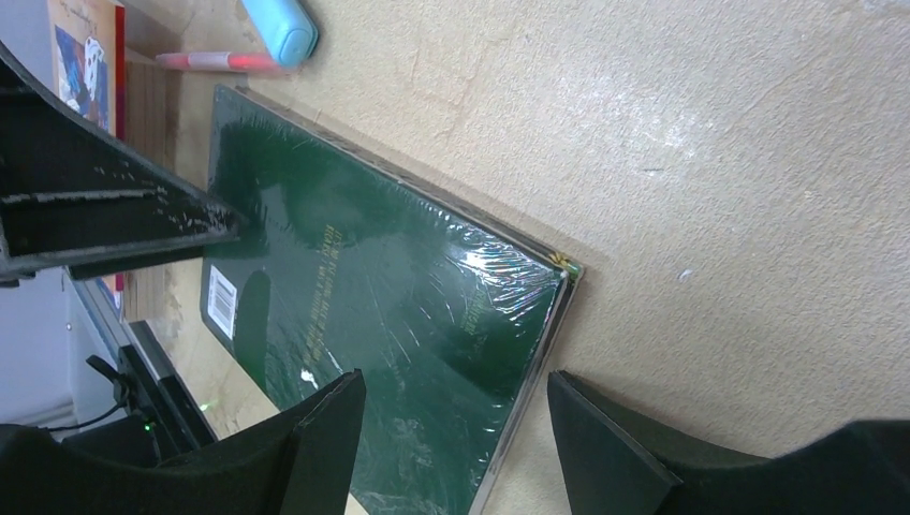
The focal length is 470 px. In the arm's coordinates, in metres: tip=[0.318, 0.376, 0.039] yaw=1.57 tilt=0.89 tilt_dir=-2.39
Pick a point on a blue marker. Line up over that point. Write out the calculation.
Blue marker: at (285, 27)
Spot straight below the gripper: (484, 365)
Offset right in the picture ≈ -0.095 m
Offset up in the picture ≈ 0.127 m
Picture right, in the arm's axes = (cos(yaw), sin(yaw)) = (cos(1.57), sin(1.57)) = (0.001, 1.000)
Picture up, in the arm's axes = (-sin(yaw), cos(yaw)) = (-1.000, 0.001)
Move = offset right × picture right + offset up × picture up = -0.095 × (0.001, 1.000) + 0.127 × (-1.000, 0.001) = (-0.127, -0.095) m
Target = tip + move = (0.318, 0.376) + (-0.127, -0.095) = (0.191, 0.281) m
Distance to move = √((-0.127)² + (-0.095)²) = 0.159 m
Lined up already (within 0.02 m)? 0.159 ≥ 0.02, so no
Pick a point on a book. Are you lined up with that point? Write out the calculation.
Book: at (373, 279)
Spot straight below the gripper: (484, 365)
Offset right in the picture ≈ -0.055 m
Offset up in the picture ≈ 0.024 m
Picture right, in the arm's axes = (cos(yaw), sin(yaw)) = (cos(1.57), sin(1.57)) = (0.001, 1.000)
Picture up, in the arm's axes = (-sin(yaw), cos(yaw)) = (-1.000, 0.001)
Move = offset right × picture right + offset up × picture up = -0.055 × (0.001, 1.000) + 0.024 × (-1.000, 0.001) = (-0.024, -0.055) m
Target = tip + move = (0.318, 0.376) + (-0.024, -0.055) = (0.294, 0.321) m
Distance to move = √((-0.024)² + (-0.055)²) = 0.060 m
Lined up (within 0.02 m)? 0.060 ≥ 0.02, so no
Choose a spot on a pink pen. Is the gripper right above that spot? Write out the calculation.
Pink pen: at (197, 61)
Spot straight below the gripper: (484, 365)
Offset right in the picture ≈ -0.200 m
Offset up in the picture ≈ 0.135 m
Picture right, in the arm's axes = (cos(yaw), sin(yaw)) = (cos(1.57), sin(1.57)) = (0.001, 1.000)
Picture up, in the arm's axes = (-sin(yaw), cos(yaw)) = (-1.000, 0.001)
Move = offset right × picture right + offset up × picture up = -0.200 × (0.001, 1.000) + 0.135 × (-1.000, 0.001) = (-0.135, -0.200) m
Target = tip + move = (0.318, 0.376) + (-0.135, -0.200) = (0.183, 0.176) m
Distance to move = √((-0.135)² + (-0.200)²) = 0.241 m
Lined up (within 0.02 m)? 0.241 ≥ 0.02, so no
